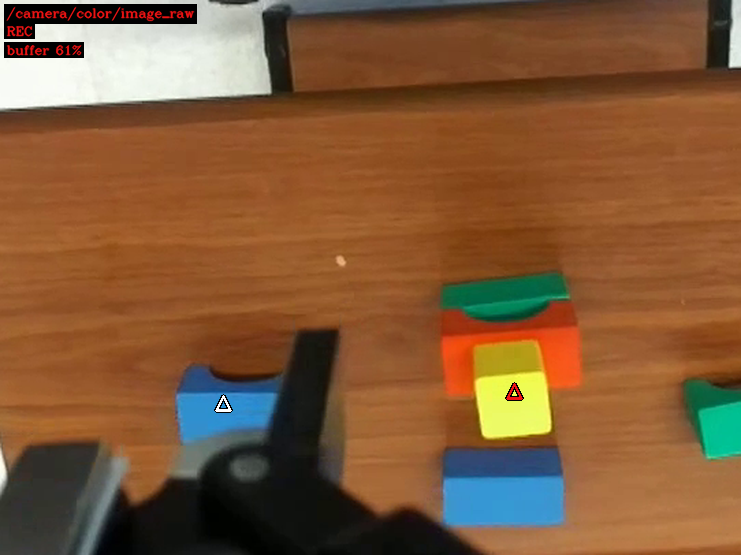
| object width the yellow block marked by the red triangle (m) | 0.031 |
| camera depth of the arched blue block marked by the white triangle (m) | 0.481 |
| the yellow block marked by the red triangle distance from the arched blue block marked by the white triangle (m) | 0.155 |
